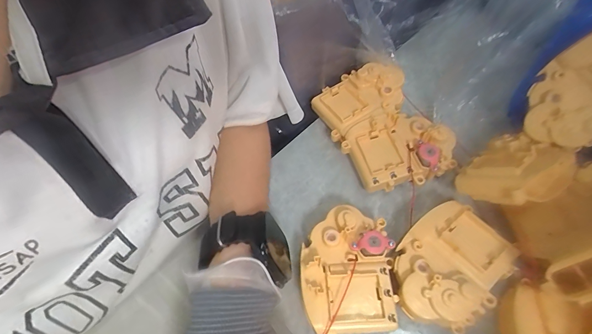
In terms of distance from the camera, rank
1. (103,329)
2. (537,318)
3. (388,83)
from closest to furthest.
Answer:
(537,318)
(103,329)
(388,83)

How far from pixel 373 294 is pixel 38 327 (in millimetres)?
228

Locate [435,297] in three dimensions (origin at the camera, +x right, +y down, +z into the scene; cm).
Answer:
(9.9, 9.2, 23.8)

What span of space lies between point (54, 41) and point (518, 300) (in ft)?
1.056

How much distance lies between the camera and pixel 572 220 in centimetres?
25.7

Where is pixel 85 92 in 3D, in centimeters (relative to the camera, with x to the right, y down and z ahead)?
(-10.8, -3.8, 17.2)

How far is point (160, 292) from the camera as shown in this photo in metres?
0.286

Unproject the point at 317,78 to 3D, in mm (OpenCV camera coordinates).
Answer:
(23, -92, 350)

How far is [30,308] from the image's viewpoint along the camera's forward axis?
207 millimetres

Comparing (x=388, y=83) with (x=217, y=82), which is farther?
(x=388, y=83)

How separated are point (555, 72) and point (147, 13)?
31.2 centimetres

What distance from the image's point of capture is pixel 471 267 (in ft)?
0.835

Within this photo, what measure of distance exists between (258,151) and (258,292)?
0.126 meters

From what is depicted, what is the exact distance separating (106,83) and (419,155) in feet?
0.818

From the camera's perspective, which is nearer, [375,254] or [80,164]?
[80,164]

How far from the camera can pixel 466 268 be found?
25.5 cm

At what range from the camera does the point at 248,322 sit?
19.5 centimetres

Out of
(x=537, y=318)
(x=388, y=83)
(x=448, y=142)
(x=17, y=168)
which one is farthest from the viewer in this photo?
(x=388, y=83)

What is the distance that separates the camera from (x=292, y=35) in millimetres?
306

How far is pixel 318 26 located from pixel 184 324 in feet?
0.894

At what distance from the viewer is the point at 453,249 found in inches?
10.27

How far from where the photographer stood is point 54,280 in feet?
0.675

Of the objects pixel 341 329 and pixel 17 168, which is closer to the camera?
pixel 17 168
